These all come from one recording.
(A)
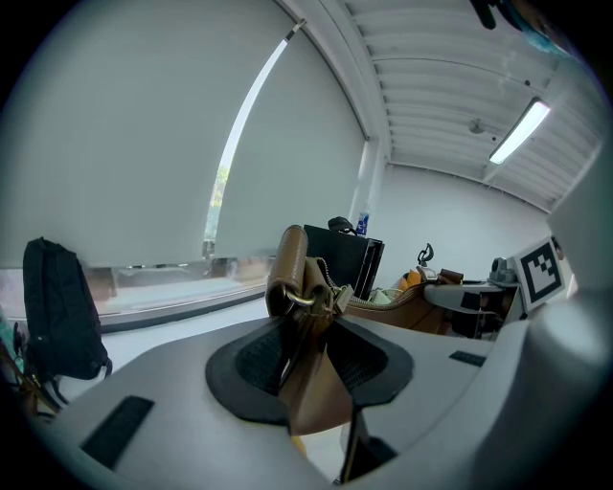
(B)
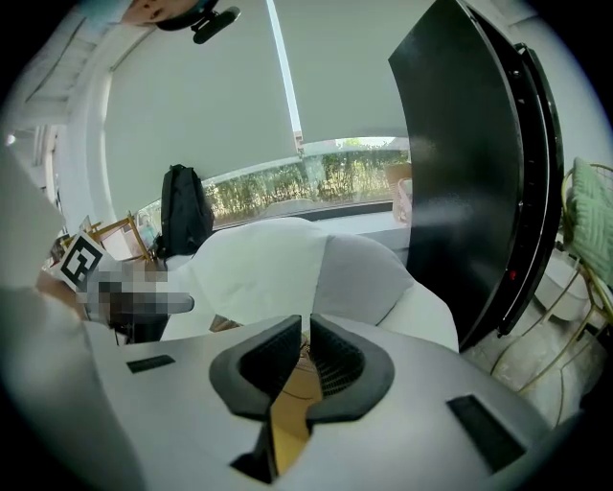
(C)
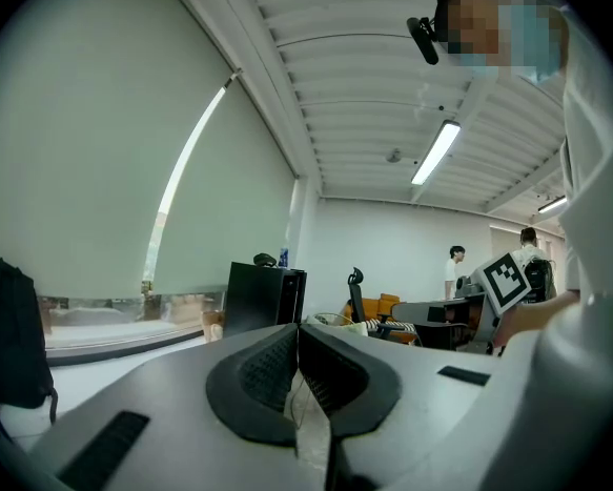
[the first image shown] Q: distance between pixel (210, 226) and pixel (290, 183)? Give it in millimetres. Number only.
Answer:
567
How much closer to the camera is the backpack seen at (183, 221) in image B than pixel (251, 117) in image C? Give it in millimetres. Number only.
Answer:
596
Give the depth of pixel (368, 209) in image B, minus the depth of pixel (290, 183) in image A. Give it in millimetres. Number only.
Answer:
-160
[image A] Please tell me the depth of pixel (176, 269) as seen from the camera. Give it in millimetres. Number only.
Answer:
641
